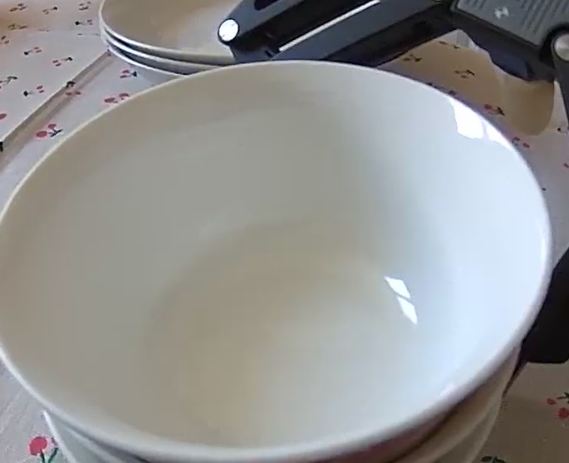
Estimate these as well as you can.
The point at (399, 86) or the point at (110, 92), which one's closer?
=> It looks like the point at (399, 86) is nearer.
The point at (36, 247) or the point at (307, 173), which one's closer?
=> It looks like the point at (36, 247) is nearer.
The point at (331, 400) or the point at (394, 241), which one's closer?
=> It looks like the point at (331, 400) is nearer.
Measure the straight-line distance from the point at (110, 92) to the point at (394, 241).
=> About 23.6 cm apart.
